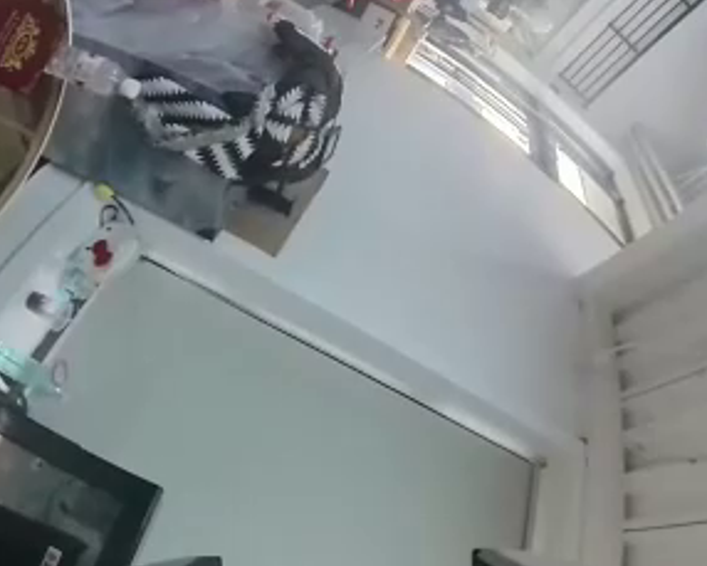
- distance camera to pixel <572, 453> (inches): 61.8
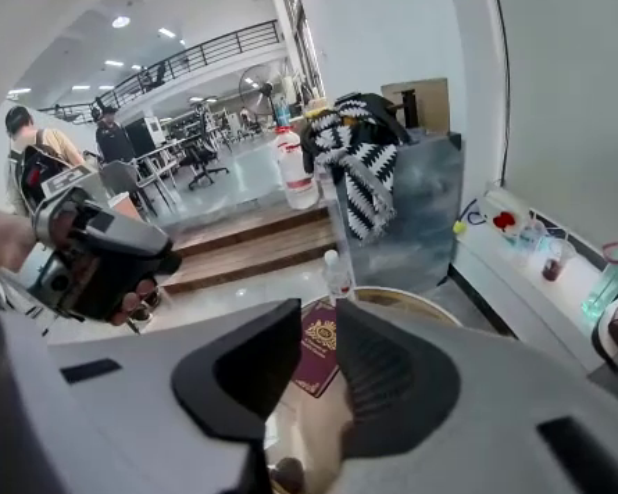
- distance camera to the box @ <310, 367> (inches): 20.0
